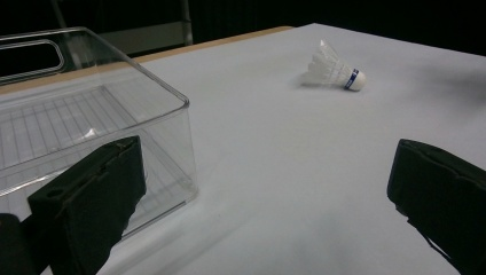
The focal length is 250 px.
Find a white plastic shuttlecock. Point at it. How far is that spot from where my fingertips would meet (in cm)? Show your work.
Where the fingertips would meet: pixel (264, 154), depth ~ 11.4 cm
White plastic shuttlecock: pixel (329, 72), depth ~ 33.8 cm
Forward = object depth - fingertip depth = 33.8 - 11.4 = 22.4 cm
Right of the fingertips ~ 10.8 cm
Down from the fingertips ~ -9.6 cm
Total distance = sqrt(forward**2 + right**2 + down**2) = sqrt(22.4**2 + 10.8**2 + (-9.6)**2) = 26.7 cm
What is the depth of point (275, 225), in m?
0.171
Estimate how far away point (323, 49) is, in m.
0.326
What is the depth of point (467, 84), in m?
0.363
